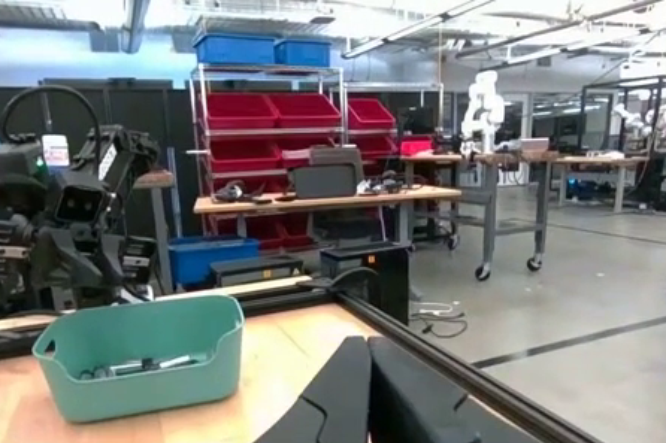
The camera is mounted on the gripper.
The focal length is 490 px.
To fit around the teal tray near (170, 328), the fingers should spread 18.5 cm.
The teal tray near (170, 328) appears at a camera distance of 58.5 cm.
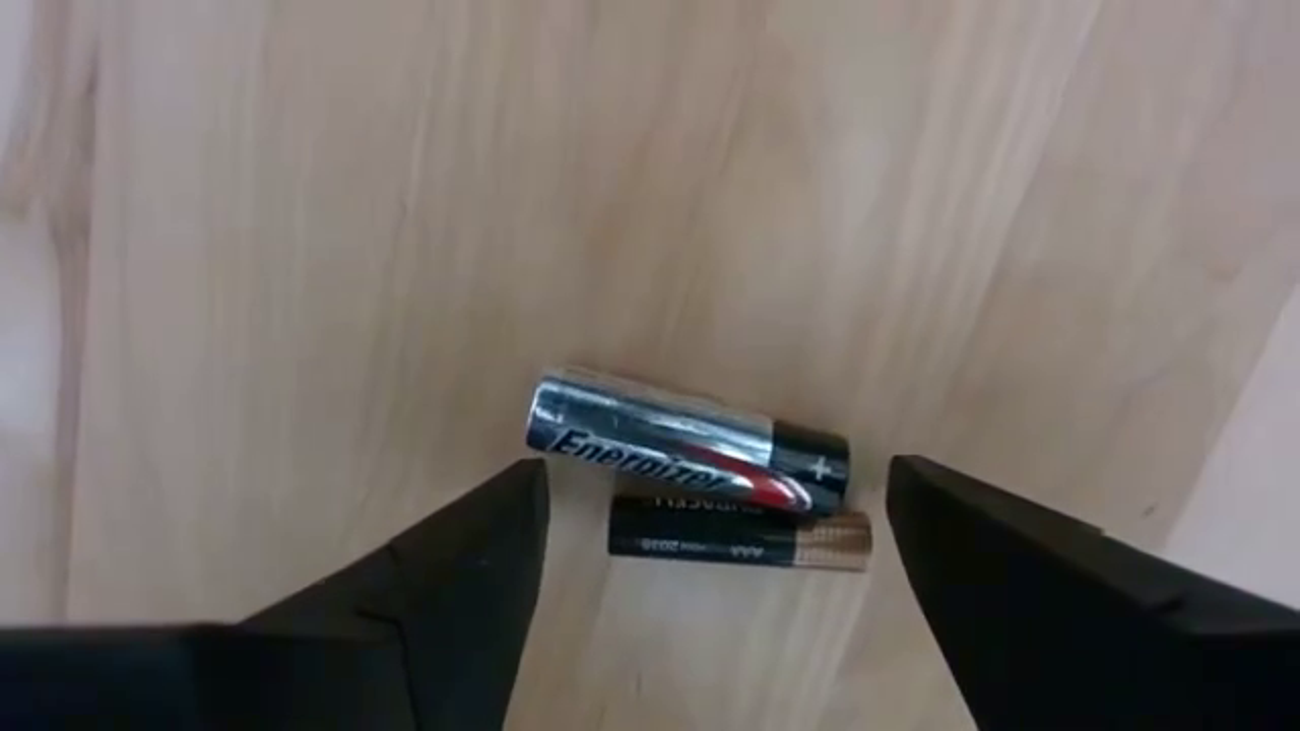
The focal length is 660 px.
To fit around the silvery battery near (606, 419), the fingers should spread 1.2 cm.
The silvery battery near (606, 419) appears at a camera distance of 9.0 cm.
